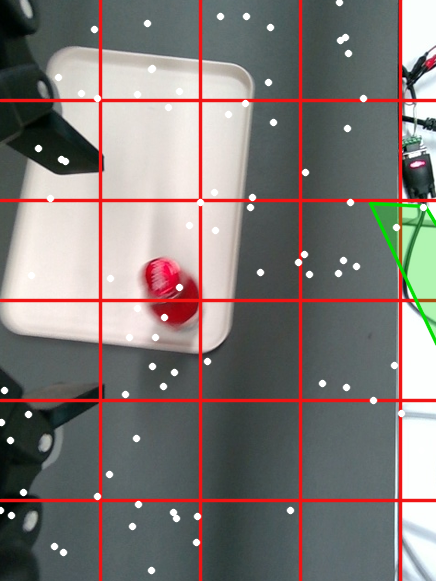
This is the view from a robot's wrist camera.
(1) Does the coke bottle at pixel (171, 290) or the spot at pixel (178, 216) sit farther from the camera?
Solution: the spot at pixel (178, 216)
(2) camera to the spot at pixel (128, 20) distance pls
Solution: 46.9 cm
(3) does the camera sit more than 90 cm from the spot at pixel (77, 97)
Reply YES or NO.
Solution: NO
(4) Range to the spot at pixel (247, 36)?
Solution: 46.6 cm
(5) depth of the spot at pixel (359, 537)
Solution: 38.1 cm
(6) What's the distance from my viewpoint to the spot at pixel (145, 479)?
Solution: 39.1 cm
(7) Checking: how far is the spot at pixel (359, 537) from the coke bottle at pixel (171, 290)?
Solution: 34.2 cm
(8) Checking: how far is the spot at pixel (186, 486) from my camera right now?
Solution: 39.0 cm
